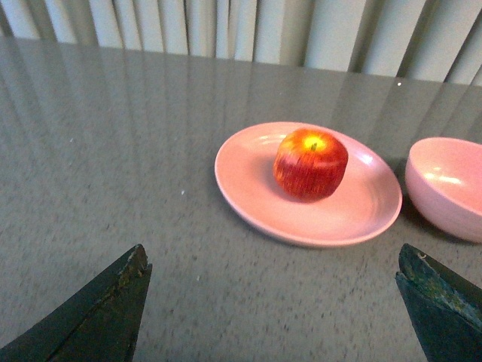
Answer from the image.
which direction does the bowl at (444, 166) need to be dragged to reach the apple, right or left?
left
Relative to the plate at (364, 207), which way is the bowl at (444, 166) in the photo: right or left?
right
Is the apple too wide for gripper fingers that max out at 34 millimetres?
yes
